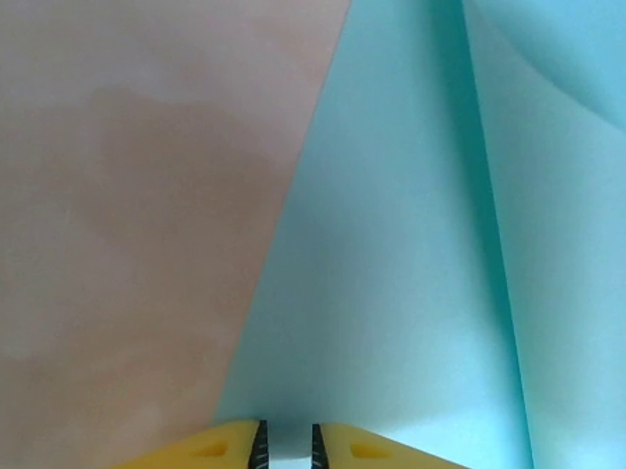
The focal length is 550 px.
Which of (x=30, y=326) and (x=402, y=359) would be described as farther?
(x=402, y=359)

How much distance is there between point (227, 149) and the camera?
73mm

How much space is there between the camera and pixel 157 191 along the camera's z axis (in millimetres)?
72

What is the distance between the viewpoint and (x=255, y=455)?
0.08 m

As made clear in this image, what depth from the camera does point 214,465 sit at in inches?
2.85

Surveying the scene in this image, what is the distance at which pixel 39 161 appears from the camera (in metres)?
0.07

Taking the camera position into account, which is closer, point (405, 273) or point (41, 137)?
point (41, 137)

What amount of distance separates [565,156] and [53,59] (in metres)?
0.07

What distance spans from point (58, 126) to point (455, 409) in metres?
0.08

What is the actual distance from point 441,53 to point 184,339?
5.5 cm

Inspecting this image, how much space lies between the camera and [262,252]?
0.08 metres

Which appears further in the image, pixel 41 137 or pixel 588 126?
pixel 588 126

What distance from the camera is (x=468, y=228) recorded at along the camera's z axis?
0.09 m

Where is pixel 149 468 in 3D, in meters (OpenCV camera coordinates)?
(-0.022, 0.031, 0.071)

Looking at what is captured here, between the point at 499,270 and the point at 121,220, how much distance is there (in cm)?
6.2

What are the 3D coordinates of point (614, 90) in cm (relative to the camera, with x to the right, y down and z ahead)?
(4.7, -2.3, 8.9)

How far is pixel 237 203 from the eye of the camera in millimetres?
76

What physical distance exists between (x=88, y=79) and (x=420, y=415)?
0.258ft

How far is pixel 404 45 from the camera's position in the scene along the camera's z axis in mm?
75

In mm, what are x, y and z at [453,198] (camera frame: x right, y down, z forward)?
(21, -6, 86)

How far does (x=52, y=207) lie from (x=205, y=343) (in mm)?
30
